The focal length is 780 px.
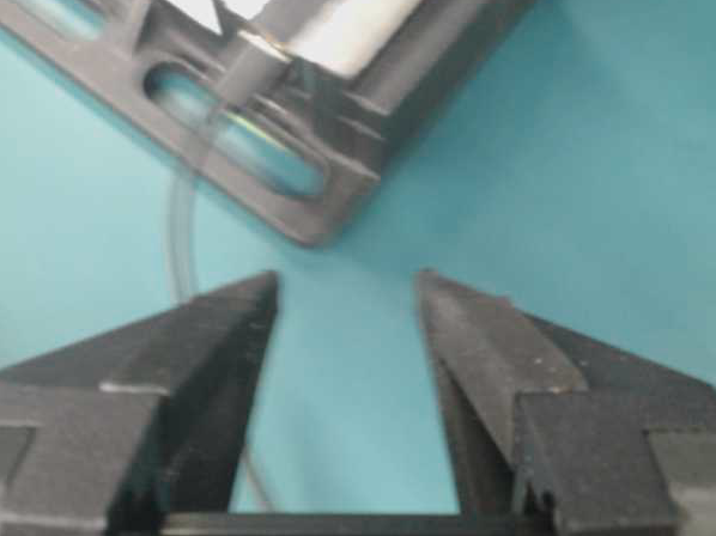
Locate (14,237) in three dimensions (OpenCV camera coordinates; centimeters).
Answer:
(-11.2, -1.0, 25.4)

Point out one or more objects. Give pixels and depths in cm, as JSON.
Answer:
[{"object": "plug", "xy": [247, 60], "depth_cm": 19.9}]

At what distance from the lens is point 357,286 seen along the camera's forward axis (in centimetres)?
25.2

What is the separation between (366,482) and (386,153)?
10.0cm

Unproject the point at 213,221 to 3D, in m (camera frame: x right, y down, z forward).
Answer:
(-0.048, -0.015, 0.260)

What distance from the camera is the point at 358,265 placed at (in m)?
0.254

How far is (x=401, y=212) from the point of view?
255 mm

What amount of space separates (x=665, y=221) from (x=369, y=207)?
0.312ft

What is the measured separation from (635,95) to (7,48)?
8.56 inches

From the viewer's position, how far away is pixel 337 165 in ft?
0.841

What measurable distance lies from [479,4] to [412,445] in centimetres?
13.1

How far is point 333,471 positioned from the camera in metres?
0.231

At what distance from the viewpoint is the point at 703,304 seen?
0.807ft

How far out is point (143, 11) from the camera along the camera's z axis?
0.863 feet

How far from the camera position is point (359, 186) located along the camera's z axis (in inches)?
10.05
